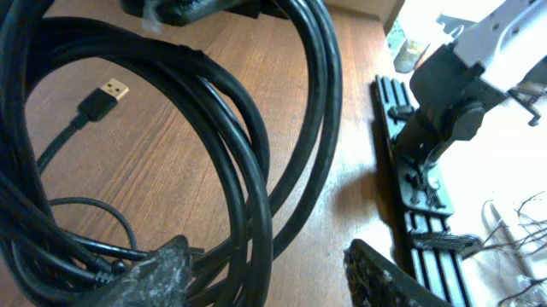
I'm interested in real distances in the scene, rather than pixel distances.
<question>How far off is point (153, 237) from point (16, 43)? Use a full sentence.</question>
<answer>The 3D distance between point (16, 43) and point (153, 237) comes to 23.9 centimeters.</answer>
<question>depth of point (335, 170)
Use a full sentence.</question>
<answer>The depth of point (335, 170) is 39.1 centimeters.</answer>
<question>For this image, determine the depth of point (268, 45). Use a full sentence.</question>
<answer>The scene depth at point (268, 45) is 57.6 centimeters.</answer>
<question>What margin of depth does point (489, 280) have over point (279, 66)? Use a full sentence.</question>
<answer>Measured from the camera, point (489, 280) sits behind point (279, 66) by 59.9 centimeters.</answer>
<question>Camera-to-point (498, 205) range? Use a full sentence.</question>
<answer>In camera coordinates, point (498, 205) has a depth of 140.9 centimeters.</answer>
